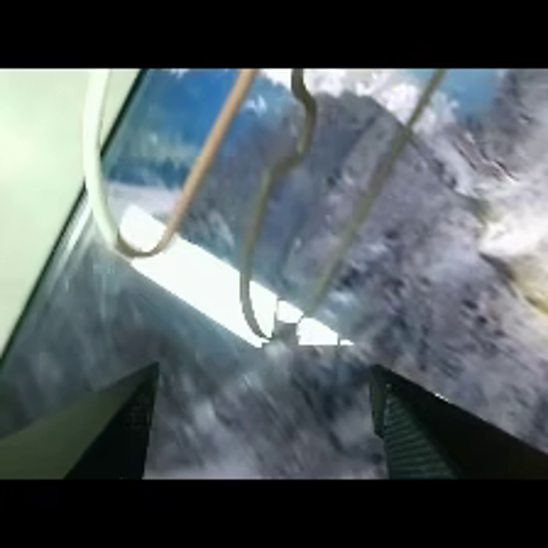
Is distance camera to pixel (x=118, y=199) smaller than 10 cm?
no

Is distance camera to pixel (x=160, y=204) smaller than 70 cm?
yes

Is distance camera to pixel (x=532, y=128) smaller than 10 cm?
no

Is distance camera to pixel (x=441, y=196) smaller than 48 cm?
yes

